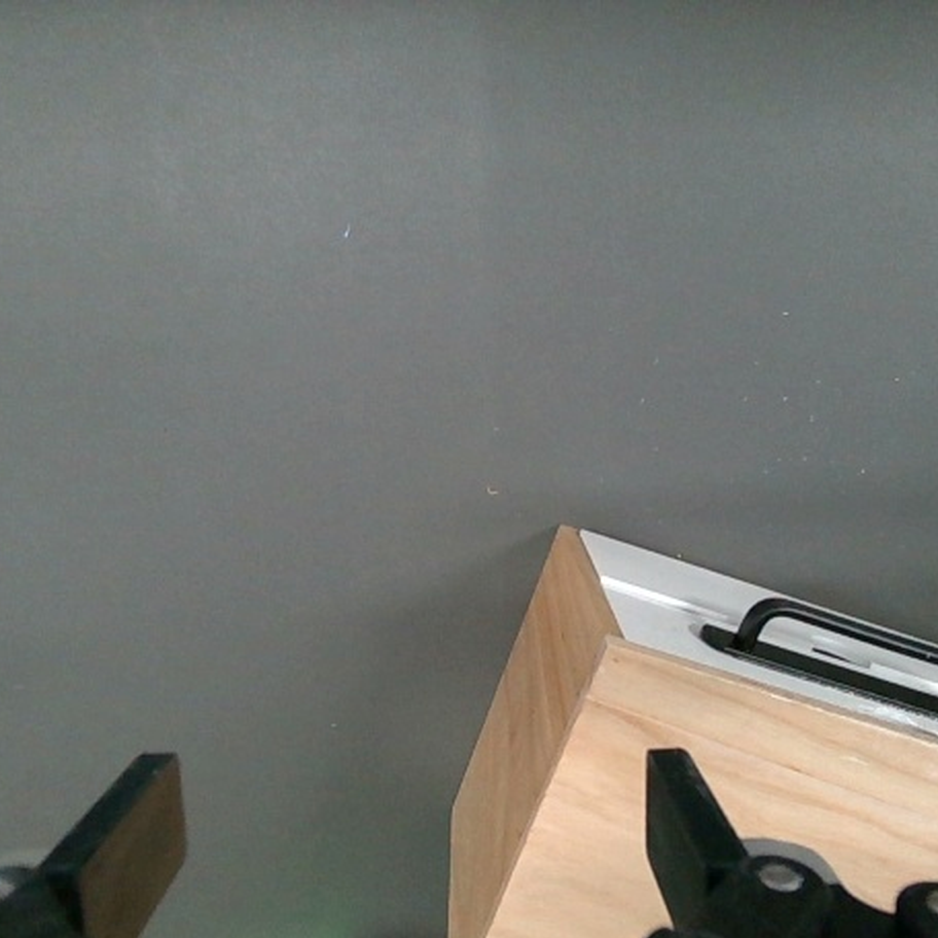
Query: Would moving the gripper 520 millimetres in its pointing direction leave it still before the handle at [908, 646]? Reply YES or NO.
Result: NO
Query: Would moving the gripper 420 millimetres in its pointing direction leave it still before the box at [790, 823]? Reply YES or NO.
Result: NO
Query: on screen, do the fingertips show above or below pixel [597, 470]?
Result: In the picture, the fingertips are below pixel [597, 470].
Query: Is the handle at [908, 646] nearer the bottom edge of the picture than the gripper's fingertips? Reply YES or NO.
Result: NO.
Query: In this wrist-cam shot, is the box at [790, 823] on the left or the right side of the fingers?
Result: My answer: right.
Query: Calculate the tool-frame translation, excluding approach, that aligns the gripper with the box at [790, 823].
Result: You'd move 175 millimetres to the right and 122 millimetres down.
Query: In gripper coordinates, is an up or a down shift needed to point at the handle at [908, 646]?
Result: It's down.
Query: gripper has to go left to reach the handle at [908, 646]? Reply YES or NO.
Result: NO
